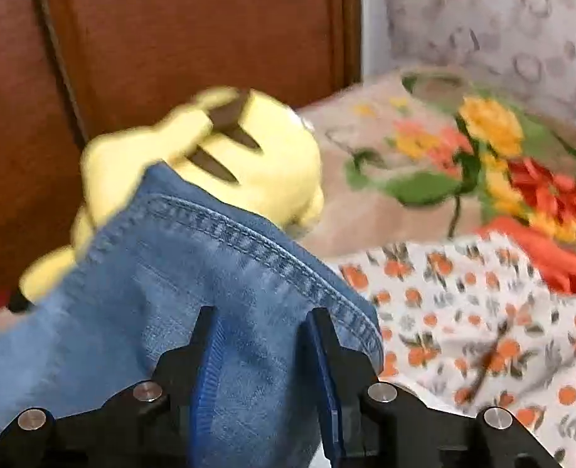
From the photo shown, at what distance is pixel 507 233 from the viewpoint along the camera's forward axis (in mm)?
567

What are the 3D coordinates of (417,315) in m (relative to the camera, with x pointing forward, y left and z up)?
(0.461, -0.162, -0.102)

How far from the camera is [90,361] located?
0.121 m

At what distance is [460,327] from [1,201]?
2.428ft

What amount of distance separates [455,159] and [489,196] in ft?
0.367

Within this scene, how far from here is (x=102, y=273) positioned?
0.422ft

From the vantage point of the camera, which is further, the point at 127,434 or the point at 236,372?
the point at 236,372

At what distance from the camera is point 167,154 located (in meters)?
0.447

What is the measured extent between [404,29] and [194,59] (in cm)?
141.4

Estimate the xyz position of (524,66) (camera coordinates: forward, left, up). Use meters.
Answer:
(1.364, -1.049, 0.711)

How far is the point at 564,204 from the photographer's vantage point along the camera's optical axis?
0.630 meters

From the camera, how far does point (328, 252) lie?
21.63 inches

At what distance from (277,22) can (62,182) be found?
56.4cm

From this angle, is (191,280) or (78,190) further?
(78,190)

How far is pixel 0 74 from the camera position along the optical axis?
453 mm

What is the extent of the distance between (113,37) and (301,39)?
47.1 centimetres

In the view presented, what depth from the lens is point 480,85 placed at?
3.191 feet

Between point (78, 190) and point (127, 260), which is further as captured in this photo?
point (78, 190)

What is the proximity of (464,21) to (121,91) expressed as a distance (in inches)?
60.87

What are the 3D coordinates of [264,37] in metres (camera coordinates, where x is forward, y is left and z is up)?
(0.767, 0.046, 0.422)

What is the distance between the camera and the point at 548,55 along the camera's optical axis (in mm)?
1255

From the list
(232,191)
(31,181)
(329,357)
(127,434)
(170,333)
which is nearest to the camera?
(127,434)

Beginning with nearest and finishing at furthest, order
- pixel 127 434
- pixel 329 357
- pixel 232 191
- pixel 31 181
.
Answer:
pixel 127 434
pixel 329 357
pixel 232 191
pixel 31 181
